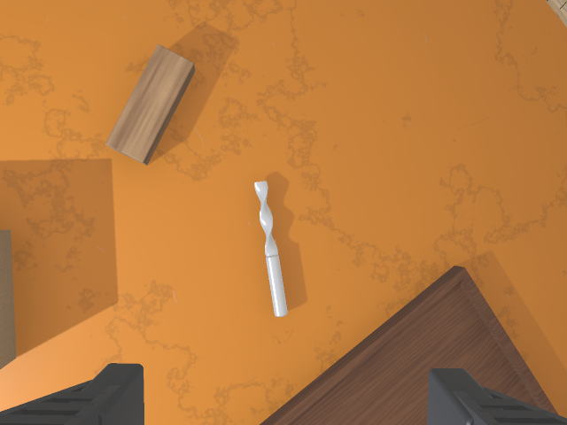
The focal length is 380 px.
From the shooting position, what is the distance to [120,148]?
0.874ft

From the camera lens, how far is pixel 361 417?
0.314 metres

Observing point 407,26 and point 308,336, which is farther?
point 407,26

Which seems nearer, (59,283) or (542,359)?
(59,283)

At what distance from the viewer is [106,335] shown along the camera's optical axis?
0.916 ft

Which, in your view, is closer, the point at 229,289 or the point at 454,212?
the point at 229,289

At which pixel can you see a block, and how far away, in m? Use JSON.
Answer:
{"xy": [151, 104], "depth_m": 0.271}

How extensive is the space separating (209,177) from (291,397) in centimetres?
19.0

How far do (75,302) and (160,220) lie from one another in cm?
8.5

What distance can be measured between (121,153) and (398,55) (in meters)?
0.246

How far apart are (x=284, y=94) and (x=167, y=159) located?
108mm

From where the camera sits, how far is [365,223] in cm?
32.1

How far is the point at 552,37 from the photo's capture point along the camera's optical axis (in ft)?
1.189

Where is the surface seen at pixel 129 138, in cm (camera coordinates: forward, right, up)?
(26.8, -11.0, 5.3)

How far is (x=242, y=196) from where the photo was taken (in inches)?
11.84

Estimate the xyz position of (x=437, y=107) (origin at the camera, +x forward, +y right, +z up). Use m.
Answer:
(0.337, 0.138, 0.094)

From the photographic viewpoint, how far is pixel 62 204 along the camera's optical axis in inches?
10.82

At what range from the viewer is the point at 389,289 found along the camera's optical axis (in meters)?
0.324
